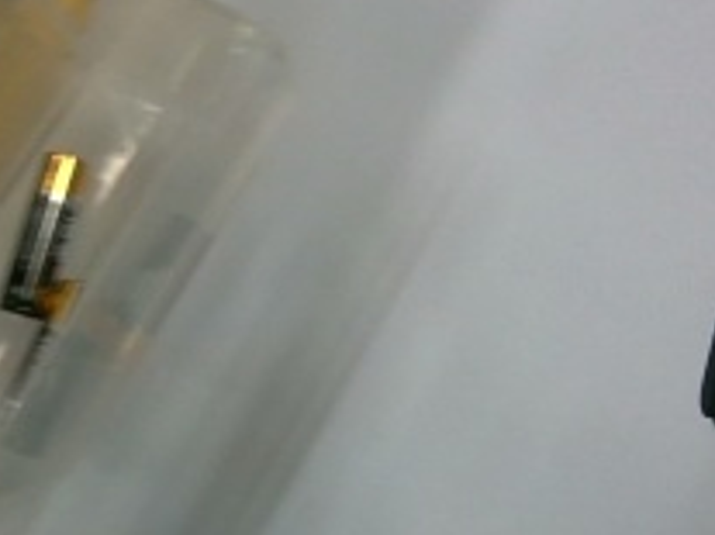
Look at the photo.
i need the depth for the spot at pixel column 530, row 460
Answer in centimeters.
23.4 cm.
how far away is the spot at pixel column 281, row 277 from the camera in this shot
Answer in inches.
9.5 in.
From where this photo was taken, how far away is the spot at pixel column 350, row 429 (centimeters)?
23.2 cm.
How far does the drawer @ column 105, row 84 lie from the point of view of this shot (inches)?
10.0 in.
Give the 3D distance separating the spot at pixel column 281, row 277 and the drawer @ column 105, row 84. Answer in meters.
0.094 m.
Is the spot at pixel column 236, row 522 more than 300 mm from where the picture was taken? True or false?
False.
